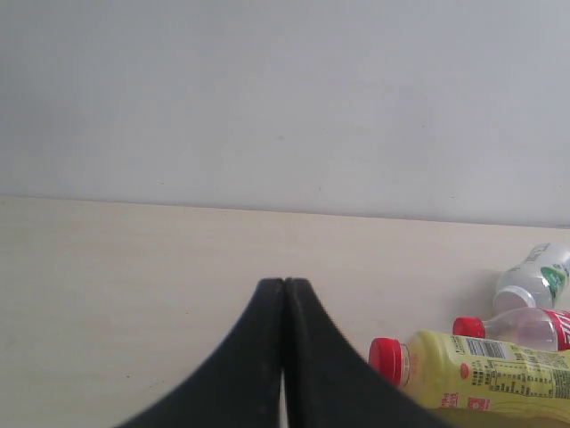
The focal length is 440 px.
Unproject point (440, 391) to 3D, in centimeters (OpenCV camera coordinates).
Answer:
(11.7, 14.7, 33.0)

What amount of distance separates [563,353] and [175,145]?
521 millimetres

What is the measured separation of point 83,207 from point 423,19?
55.2cm

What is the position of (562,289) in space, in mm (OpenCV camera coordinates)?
(328, 112, 521)

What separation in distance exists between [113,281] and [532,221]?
0.686 meters

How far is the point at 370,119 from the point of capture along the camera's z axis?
663 mm

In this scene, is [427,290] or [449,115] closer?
[427,290]

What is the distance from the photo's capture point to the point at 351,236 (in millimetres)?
643

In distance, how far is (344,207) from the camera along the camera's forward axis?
713 mm

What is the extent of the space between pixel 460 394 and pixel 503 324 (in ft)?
0.403

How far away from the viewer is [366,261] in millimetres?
586

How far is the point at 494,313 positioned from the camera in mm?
504

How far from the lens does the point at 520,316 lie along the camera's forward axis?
0.421m

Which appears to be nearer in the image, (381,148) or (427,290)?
(427,290)

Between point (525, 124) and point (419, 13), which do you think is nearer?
point (419, 13)

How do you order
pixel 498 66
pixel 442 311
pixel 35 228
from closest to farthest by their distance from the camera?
pixel 442 311 → pixel 35 228 → pixel 498 66

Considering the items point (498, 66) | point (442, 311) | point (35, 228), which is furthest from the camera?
point (498, 66)

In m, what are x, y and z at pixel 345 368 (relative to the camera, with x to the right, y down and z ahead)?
(0.010, 0.030, 0.075)

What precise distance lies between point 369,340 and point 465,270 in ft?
0.749

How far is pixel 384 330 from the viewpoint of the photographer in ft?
1.505

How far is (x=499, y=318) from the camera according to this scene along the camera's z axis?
0.432 meters

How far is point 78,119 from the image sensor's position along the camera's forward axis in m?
0.618

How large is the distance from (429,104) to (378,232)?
0.681 feet
